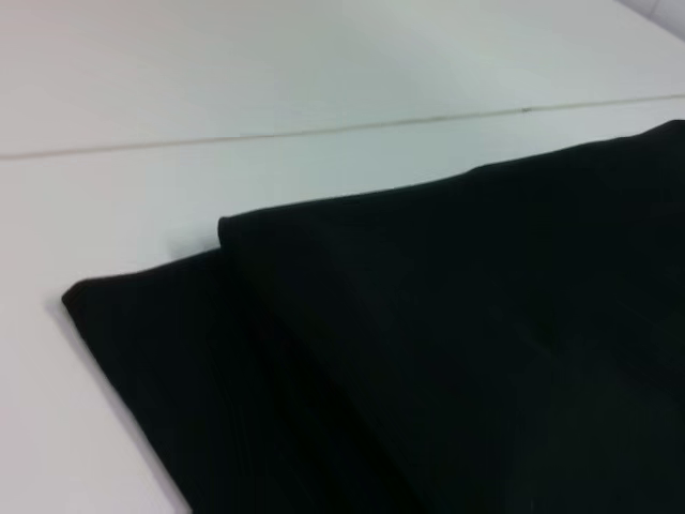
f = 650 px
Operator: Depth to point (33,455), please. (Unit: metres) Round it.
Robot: 0.21 m
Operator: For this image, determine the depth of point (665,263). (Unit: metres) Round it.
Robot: 0.37 m
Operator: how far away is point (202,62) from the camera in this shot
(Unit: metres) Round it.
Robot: 0.44 m
